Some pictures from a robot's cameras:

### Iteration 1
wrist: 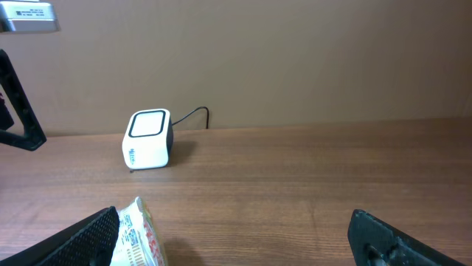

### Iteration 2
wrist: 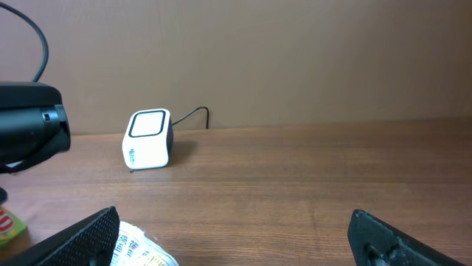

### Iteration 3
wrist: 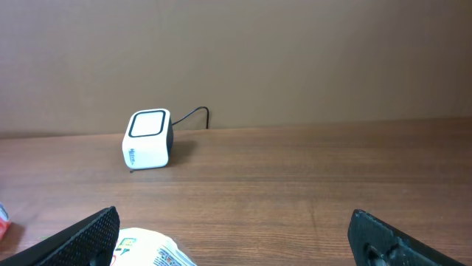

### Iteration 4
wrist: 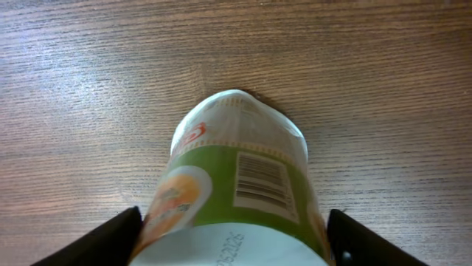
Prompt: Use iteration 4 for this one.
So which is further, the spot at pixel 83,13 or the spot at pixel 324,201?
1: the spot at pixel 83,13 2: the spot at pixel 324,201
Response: 2

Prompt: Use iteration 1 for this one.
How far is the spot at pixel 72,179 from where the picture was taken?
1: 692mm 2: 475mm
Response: 2

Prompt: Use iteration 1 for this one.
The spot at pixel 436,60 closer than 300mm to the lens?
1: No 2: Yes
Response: 1

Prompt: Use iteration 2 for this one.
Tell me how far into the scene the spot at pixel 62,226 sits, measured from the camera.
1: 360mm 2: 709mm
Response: 1

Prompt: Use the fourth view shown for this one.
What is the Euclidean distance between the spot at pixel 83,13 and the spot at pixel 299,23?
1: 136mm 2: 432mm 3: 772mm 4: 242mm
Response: 1

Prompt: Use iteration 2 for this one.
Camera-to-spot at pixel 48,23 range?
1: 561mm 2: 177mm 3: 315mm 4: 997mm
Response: 1

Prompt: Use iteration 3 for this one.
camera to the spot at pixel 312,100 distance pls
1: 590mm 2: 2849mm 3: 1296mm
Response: 1

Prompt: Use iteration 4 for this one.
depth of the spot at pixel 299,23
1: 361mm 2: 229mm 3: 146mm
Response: 3

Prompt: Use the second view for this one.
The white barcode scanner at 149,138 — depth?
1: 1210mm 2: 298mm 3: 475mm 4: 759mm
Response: 3

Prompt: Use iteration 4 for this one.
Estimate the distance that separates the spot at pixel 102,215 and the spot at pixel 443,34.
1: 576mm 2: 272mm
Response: 2

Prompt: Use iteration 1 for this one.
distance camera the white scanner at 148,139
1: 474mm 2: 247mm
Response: 1

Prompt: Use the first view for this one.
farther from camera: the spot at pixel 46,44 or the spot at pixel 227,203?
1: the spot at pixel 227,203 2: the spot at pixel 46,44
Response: 2

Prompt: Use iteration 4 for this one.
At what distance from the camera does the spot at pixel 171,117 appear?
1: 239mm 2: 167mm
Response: 2

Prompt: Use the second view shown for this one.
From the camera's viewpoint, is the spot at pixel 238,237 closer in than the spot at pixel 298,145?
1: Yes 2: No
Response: 1

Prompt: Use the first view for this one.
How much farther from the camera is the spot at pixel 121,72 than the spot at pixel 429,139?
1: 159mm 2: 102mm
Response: 2

